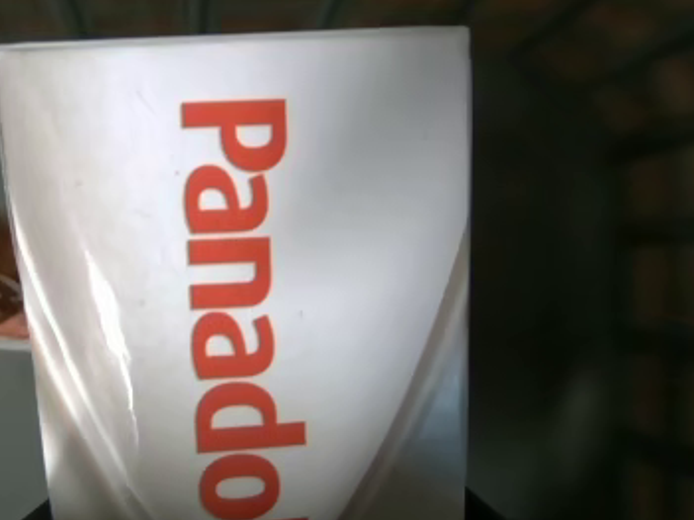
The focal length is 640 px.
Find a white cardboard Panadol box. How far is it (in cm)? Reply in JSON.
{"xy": [238, 167], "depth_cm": 6.5}
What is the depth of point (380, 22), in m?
0.192
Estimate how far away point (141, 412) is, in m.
0.067
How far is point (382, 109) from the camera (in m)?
0.066
